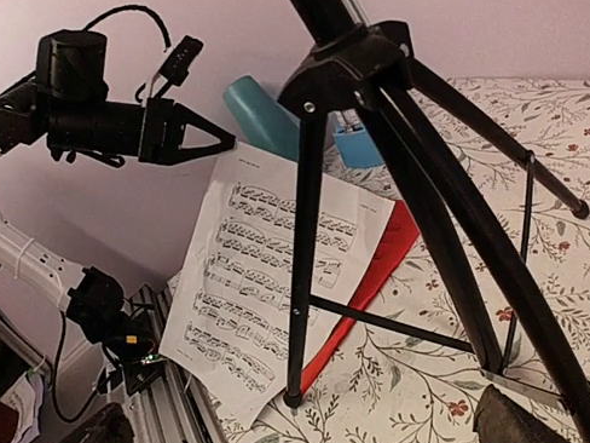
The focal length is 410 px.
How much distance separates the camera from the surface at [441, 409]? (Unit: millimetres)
About 294 mm from the camera.
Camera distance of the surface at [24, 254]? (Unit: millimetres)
507 mm, roughly.
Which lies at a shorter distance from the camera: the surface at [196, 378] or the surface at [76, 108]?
The surface at [76, 108], by the look of it.
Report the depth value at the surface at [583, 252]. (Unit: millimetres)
Maybe 319 mm.
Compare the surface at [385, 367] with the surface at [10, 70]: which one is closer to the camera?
Closer: the surface at [385, 367]
